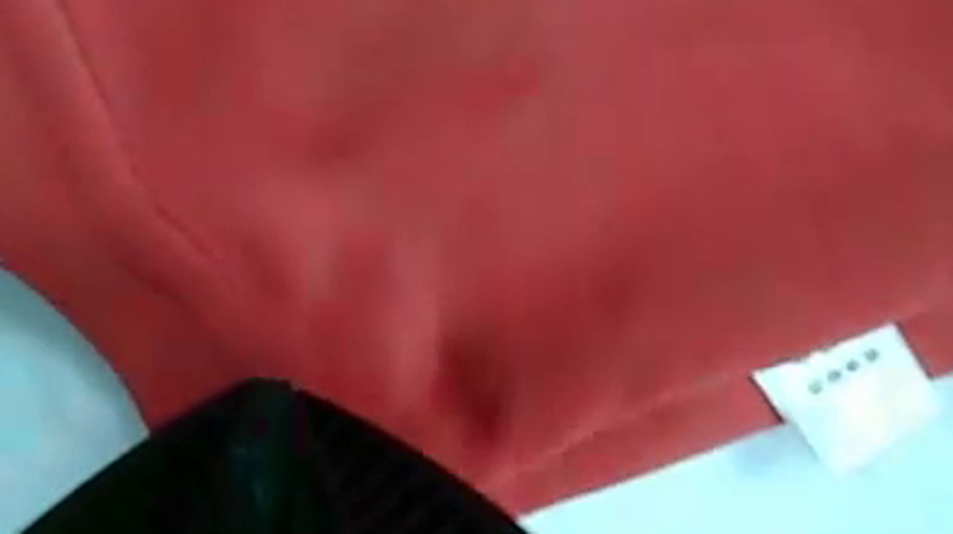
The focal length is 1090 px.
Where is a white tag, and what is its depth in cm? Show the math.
Location: (855, 395)
Edge pixels: (797, 426), (913, 355)
Apparent size = sqrt((913 - 797)^2 + (426 - 355)^2) = 136 px
Actual size: about 1.6 cm
Depth = focal length * actual size / apparent size = 1090 * 1.6 / 136 = 12.8 cm
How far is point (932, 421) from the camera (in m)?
0.13
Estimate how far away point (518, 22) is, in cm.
12.1
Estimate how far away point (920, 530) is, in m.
0.14
